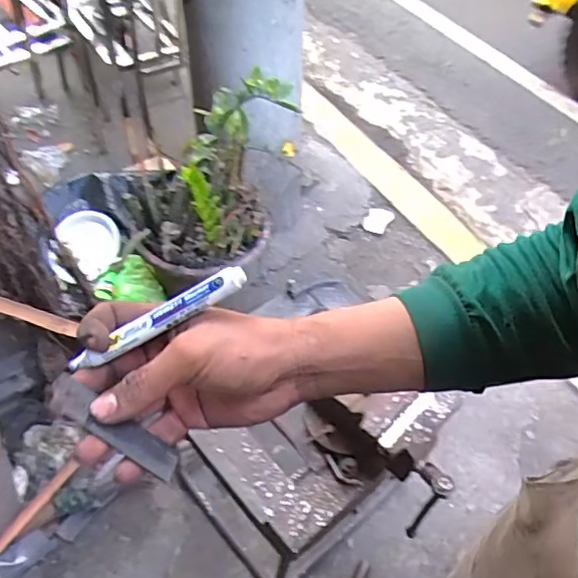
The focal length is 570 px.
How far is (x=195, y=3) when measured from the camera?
4.503 ft

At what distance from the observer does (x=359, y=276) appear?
6.286ft

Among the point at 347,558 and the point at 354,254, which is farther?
the point at 354,254

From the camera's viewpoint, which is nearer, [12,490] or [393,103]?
[12,490]

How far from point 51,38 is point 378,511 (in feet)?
5.80

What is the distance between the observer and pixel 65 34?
1.84 m

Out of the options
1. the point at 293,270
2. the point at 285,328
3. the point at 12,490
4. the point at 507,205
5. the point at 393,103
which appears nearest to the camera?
the point at 285,328

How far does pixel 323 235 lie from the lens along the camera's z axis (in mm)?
1969

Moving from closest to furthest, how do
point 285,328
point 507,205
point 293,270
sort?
point 285,328 < point 293,270 < point 507,205

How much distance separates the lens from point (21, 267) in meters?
1.28

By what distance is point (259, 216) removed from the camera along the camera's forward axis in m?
1.57

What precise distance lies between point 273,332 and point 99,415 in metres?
0.11

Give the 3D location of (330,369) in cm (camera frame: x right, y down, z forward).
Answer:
(2.7, 5.2, 37.3)

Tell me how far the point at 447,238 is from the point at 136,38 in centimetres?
126.4

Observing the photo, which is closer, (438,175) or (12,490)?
(12,490)

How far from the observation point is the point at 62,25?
73.95 inches

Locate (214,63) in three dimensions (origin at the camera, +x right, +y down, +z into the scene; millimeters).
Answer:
(-191, -577, 1471)

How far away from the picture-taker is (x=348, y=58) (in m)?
2.77

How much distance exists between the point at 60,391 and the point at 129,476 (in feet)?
0.21

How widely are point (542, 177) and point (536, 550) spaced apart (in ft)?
6.58

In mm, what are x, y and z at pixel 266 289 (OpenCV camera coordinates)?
(-72, 2, 1845)

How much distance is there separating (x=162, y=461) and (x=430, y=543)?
122.6 cm

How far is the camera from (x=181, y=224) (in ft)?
4.95
